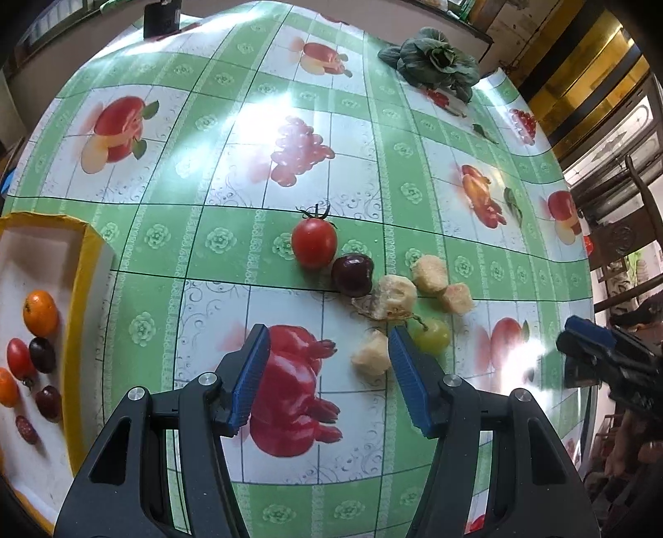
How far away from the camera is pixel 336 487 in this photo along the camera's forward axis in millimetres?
128

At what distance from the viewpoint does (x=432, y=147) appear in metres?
0.260

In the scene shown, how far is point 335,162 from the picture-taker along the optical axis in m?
0.214

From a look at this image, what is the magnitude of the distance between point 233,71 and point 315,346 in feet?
0.990

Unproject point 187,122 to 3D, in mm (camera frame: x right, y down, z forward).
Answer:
(-138, -144, 191)

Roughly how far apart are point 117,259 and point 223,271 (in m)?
0.092

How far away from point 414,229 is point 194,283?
7.02 inches

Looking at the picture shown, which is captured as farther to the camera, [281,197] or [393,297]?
[281,197]

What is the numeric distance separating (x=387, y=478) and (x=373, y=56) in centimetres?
55.2

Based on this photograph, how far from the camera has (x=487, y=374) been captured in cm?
18.1

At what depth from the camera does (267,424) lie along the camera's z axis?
136 mm

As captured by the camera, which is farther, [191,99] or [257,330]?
[191,99]

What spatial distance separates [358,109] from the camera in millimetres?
254

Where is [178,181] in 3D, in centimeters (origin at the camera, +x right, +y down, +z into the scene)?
(-12.5, -7.4, 17.6)

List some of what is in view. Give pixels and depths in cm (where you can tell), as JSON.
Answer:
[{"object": "orange fruit", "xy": [39, 313]}, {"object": "green grape", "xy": [433, 336], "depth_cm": 15.8}, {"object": "red tomato", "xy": [313, 242], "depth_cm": 15.8}, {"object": "dark cherry", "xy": [352, 275], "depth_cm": 16.0}, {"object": "yellow-rimmed white tray", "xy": [89, 265]}, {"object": "leafy green vegetable", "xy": [433, 57]}]

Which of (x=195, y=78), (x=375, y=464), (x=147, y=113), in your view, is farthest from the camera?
(x=195, y=78)

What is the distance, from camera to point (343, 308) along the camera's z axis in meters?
0.173

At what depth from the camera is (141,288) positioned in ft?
0.475
